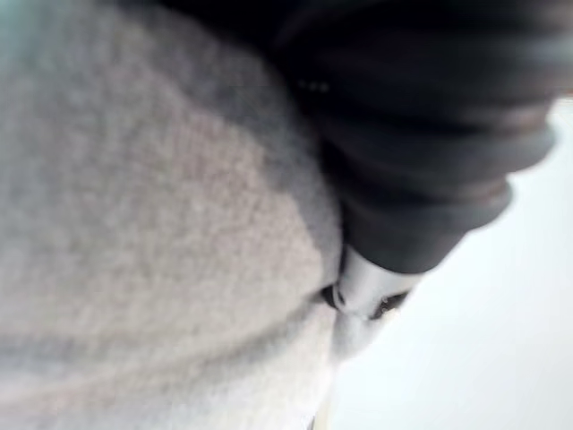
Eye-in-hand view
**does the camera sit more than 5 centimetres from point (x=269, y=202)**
Yes

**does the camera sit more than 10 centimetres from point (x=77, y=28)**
No

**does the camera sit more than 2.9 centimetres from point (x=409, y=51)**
Yes

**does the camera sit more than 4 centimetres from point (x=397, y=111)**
Yes

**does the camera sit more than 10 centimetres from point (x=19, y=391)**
No

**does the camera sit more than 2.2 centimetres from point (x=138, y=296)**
Yes

